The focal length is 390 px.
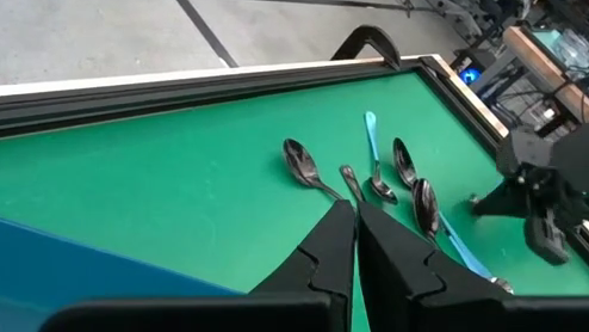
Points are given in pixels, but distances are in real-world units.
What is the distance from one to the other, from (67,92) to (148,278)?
0.562 ft

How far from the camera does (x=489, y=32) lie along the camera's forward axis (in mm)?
3430

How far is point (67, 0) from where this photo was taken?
1.476m

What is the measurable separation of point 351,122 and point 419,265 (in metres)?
0.433

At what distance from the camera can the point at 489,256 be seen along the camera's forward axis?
47.1cm

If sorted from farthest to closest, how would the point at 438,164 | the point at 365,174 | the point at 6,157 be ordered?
the point at 438,164, the point at 365,174, the point at 6,157

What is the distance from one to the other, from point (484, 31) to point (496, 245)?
12.509 feet

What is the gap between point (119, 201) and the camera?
0.914ft

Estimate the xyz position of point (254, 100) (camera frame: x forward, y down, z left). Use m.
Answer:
(0.416, -0.070, 0.042)

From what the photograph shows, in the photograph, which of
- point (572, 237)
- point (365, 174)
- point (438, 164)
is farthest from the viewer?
point (572, 237)

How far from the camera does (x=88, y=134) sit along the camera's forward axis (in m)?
0.295

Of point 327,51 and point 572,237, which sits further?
point 327,51

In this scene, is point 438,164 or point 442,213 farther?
point 438,164

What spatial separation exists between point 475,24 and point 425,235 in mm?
4203

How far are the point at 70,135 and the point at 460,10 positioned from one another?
14.715ft

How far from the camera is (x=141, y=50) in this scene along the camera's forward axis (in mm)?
1524

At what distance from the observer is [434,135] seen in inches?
23.21

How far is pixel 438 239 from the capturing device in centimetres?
43.8

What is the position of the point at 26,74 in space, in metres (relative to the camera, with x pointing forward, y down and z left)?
(1.216, -0.281, 0.818)

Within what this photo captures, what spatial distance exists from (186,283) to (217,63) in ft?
5.315

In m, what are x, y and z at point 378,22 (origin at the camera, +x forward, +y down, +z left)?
(3.039, -1.163, -0.682)

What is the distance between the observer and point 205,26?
6.002 ft
